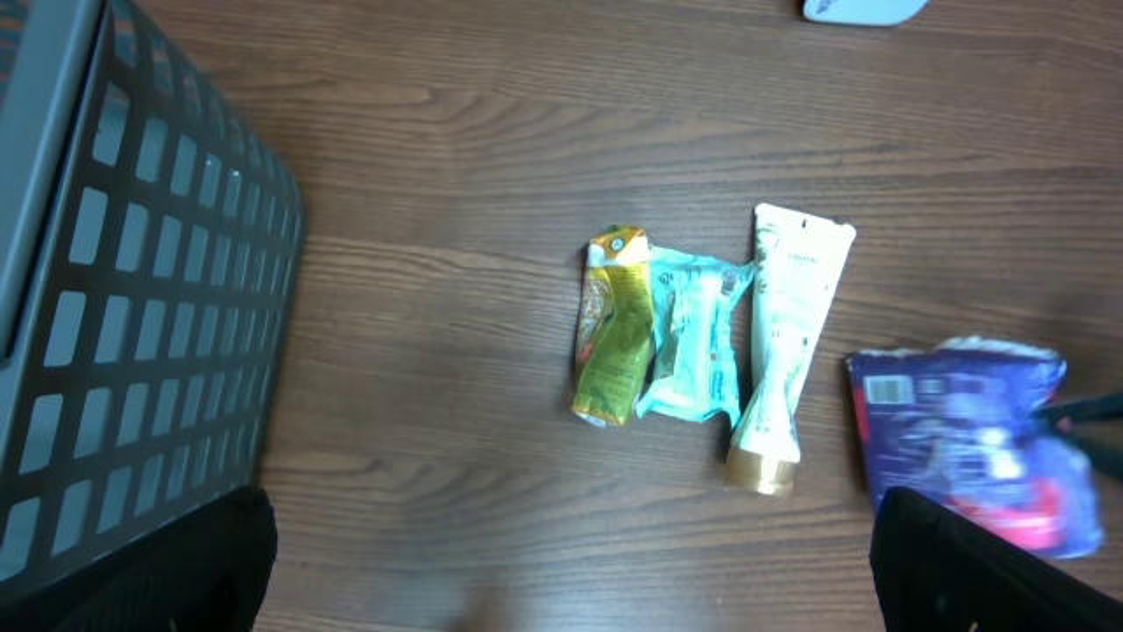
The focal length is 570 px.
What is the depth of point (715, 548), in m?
0.432
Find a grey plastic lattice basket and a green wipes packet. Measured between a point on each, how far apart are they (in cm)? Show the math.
Grey plastic lattice basket: at (153, 220), depth ~ 22.9 cm
Green wipes packet: at (699, 283), depth ~ 40.3 cm
Gap in the image plane ~ 26.3 cm
Depth gap = 40.3 - 22.9 = 17.4 cm
Distance = sqrt(gap in the image plane**2 + depth gap**2) = sqrt(26.3**2 + 17.4**2) = 31.5 cm
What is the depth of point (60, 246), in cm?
17.8
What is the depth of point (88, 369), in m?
0.208
